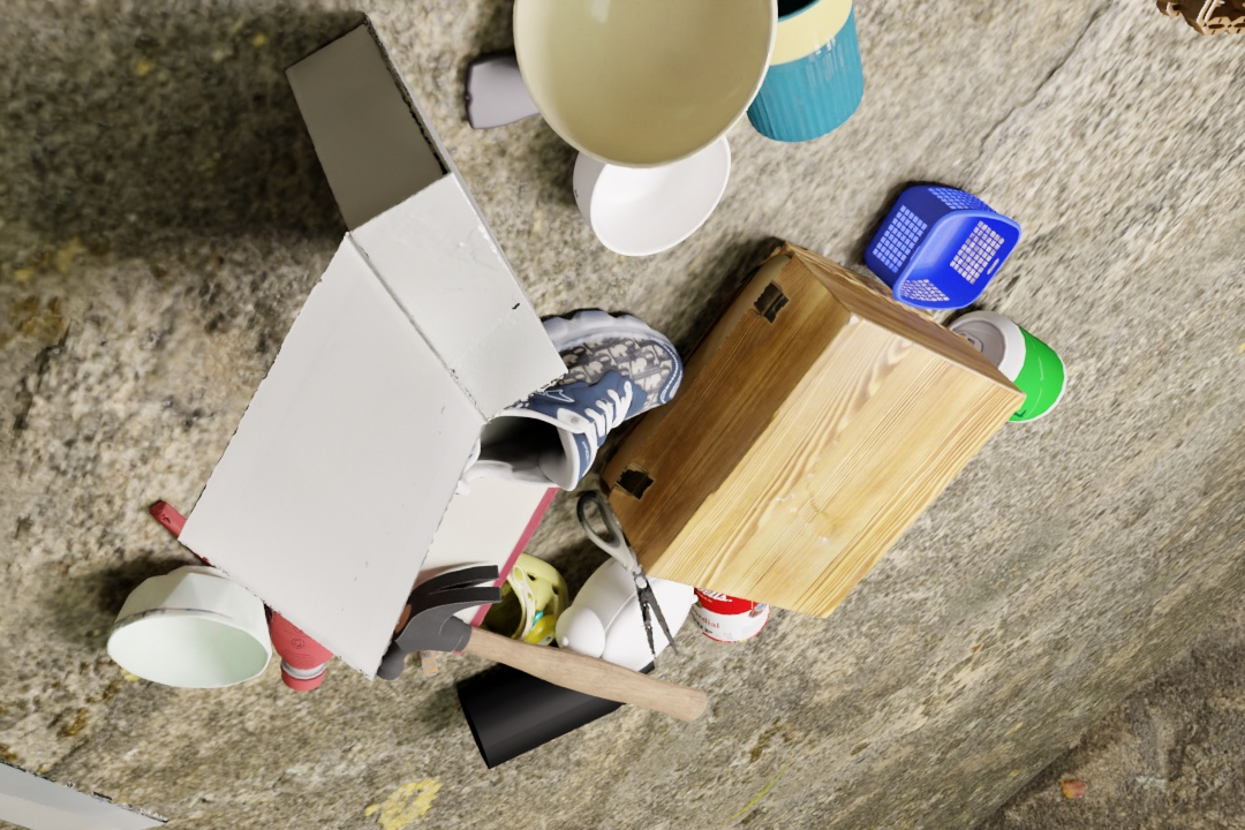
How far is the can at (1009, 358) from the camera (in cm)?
105.7
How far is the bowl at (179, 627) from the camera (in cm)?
79.6
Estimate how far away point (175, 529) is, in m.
0.813
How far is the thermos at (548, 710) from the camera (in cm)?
111.4
